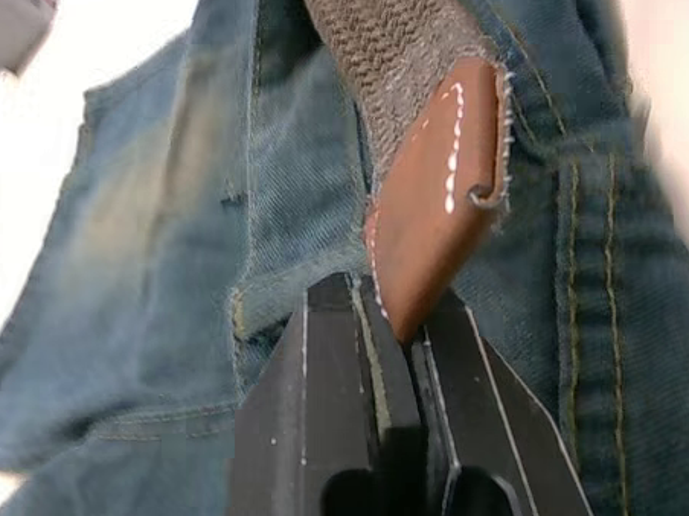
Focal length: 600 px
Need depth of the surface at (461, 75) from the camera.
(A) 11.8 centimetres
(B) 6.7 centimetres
(B) 6.7 centimetres
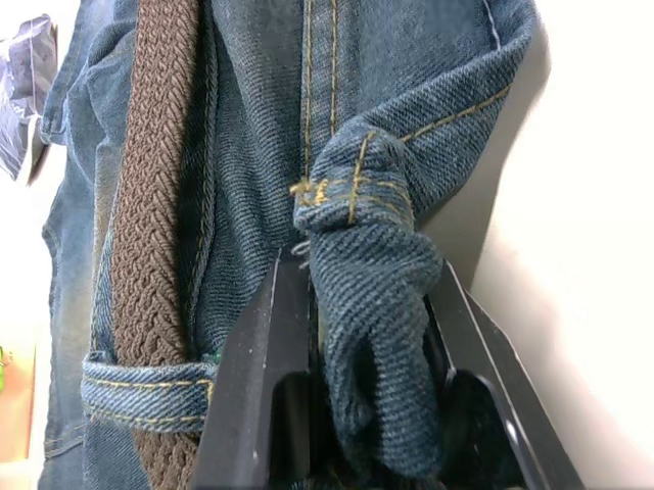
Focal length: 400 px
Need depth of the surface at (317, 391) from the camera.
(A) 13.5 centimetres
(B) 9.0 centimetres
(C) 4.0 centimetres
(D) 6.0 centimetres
(D) 6.0 centimetres
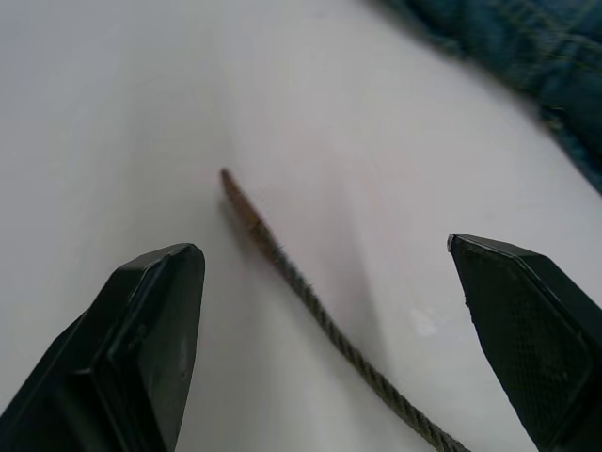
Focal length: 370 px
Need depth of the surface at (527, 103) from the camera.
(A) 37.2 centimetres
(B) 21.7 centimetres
(B) 21.7 centimetres
